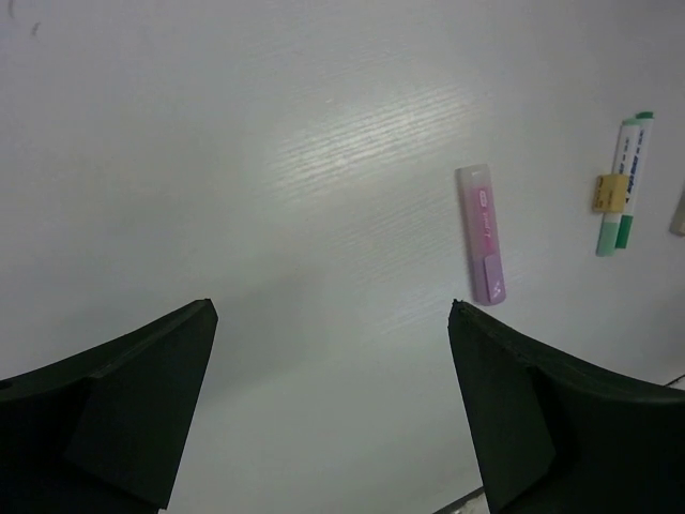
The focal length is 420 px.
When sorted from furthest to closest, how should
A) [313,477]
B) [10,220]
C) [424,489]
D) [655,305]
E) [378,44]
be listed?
[655,305] > [424,489] > [313,477] > [378,44] > [10,220]

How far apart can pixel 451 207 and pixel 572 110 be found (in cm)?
13.8

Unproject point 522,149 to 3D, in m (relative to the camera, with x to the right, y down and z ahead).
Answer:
(0.147, -0.091, 0.349)

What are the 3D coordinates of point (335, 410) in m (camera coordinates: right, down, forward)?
(-0.009, 0.124, 0.340)

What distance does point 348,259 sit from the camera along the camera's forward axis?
32.6 cm

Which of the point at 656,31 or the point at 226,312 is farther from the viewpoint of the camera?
the point at 656,31

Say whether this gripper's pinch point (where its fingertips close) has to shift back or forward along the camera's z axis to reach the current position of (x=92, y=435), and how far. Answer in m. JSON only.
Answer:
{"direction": "back", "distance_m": 0.070}

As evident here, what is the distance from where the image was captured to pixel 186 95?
0.28 m

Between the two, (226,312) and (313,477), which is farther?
(313,477)

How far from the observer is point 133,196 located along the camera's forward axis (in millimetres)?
285

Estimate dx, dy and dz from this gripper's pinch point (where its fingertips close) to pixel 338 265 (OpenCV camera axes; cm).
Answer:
(0.1, -1.3, 17.6)

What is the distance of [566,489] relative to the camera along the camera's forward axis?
72 millimetres

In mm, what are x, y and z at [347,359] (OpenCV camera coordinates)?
(1, 82, 337)

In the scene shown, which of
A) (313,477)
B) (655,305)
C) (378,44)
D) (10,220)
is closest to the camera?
(10,220)

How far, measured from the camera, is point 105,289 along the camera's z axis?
0.945 ft

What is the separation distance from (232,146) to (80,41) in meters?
0.11

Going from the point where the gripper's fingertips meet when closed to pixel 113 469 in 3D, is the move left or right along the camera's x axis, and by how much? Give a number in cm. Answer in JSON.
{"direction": "left", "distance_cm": 4.2}

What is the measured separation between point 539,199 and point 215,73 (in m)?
0.28

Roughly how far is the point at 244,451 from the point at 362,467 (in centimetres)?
10.0

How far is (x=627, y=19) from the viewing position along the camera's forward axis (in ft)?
1.17

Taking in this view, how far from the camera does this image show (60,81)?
26.6 cm

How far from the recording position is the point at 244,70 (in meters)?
0.29

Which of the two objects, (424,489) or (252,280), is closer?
(252,280)

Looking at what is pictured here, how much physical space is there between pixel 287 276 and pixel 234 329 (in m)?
0.06

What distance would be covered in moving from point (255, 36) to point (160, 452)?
0.27 meters

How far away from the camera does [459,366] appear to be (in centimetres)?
13.6

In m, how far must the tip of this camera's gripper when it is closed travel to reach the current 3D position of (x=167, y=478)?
0.07
